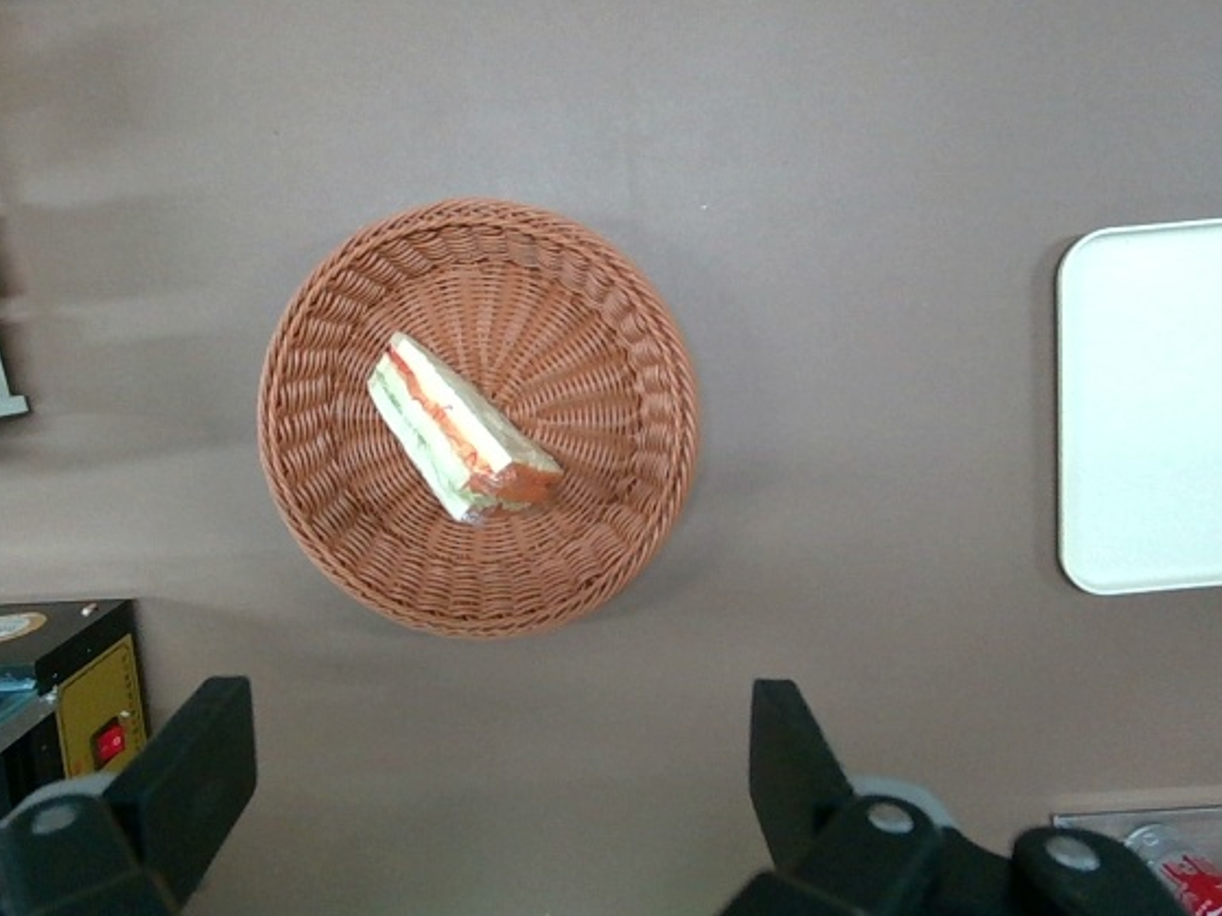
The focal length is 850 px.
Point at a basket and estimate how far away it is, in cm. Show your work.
Location: (589, 324)
Edge pixels: (259, 418), (698, 418)
Apparent size = 698 − 259 = 439 px
True size ≈ 29.2 cm
Distance from the camera = focal length × true size ÷ apparent size = 850 × 29.2 ÷ 439 = 56.5 cm
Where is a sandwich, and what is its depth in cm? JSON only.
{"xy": [460, 429], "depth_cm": 51.4}
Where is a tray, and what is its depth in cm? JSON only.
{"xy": [1168, 405], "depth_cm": 60.7}
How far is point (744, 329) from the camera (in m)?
0.607
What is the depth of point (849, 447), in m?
0.617
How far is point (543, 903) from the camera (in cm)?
67.0
